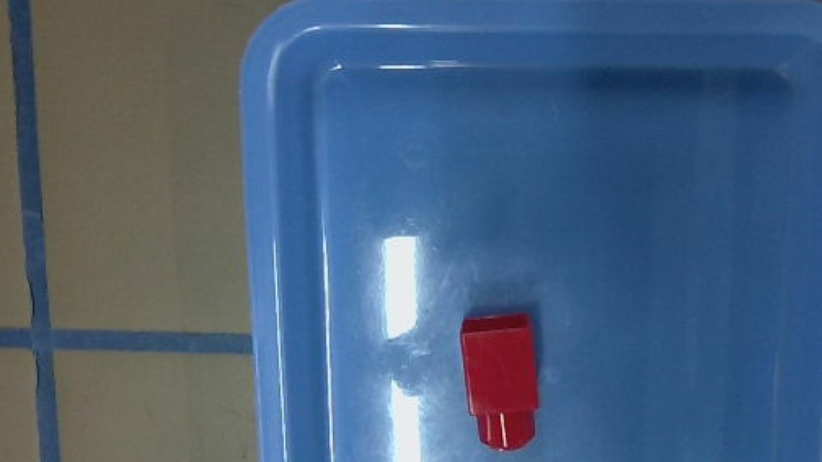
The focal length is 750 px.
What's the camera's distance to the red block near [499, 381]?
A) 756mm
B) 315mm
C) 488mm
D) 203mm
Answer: B) 315mm
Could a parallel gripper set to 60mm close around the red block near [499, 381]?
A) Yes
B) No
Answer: A) Yes
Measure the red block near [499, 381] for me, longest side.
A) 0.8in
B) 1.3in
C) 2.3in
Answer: C) 2.3in
